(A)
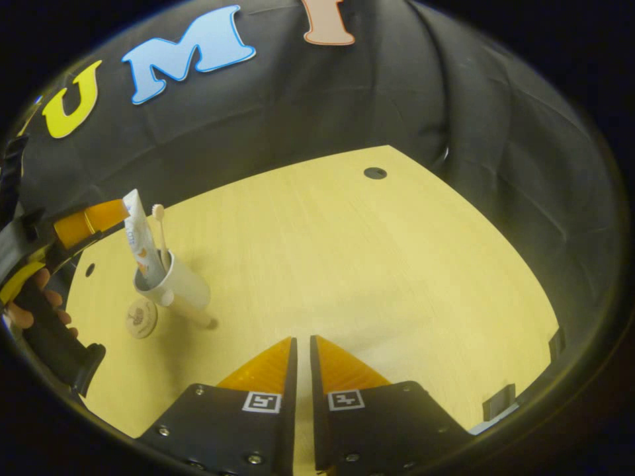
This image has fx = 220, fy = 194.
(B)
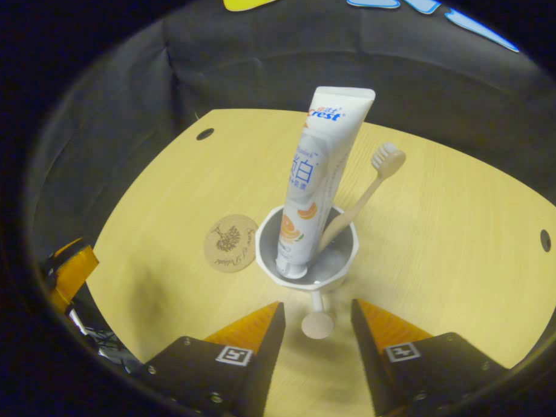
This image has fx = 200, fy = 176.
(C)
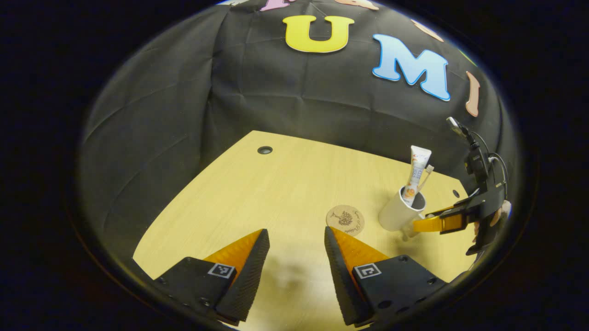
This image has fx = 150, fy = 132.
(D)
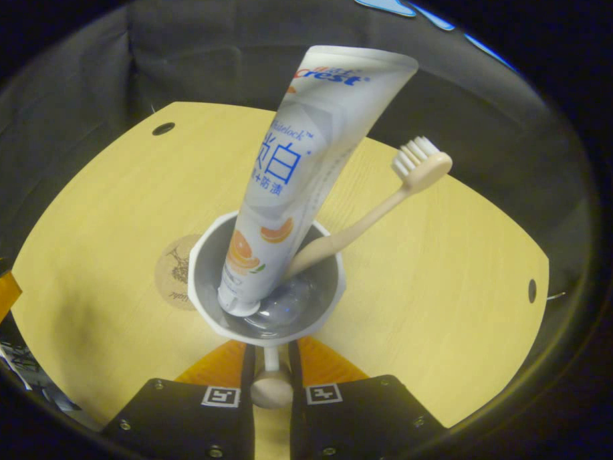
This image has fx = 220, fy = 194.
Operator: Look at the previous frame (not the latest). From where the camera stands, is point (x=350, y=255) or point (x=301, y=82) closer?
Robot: Point (x=350, y=255)
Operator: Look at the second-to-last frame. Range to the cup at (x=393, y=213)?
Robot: 25.9 centimetres
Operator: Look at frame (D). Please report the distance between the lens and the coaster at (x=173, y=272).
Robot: 19.1 centimetres
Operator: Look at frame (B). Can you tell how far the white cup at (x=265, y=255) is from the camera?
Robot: 14.9 centimetres
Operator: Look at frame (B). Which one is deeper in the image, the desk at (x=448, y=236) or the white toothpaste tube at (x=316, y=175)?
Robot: The desk
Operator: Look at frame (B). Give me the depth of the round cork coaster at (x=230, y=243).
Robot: 25.9 centimetres
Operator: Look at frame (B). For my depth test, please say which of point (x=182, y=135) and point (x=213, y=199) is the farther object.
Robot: Point (x=182, y=135)
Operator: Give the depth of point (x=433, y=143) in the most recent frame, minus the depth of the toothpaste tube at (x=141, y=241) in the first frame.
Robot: 14.1 centimetres
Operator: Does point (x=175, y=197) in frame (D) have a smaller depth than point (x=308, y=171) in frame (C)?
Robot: Yes
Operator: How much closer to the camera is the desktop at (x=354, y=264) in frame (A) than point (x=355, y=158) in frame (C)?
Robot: 24.4 centimetres
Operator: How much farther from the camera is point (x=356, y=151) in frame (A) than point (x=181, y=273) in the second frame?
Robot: 30.9 centimetres
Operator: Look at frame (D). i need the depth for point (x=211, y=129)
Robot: 36.7 centimetres
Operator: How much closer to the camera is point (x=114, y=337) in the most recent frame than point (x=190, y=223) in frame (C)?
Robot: 12.1 centimetres
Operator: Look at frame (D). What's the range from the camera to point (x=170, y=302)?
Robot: 17.3 centimetres
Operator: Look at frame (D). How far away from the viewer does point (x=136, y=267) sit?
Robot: 19.3 centimetres
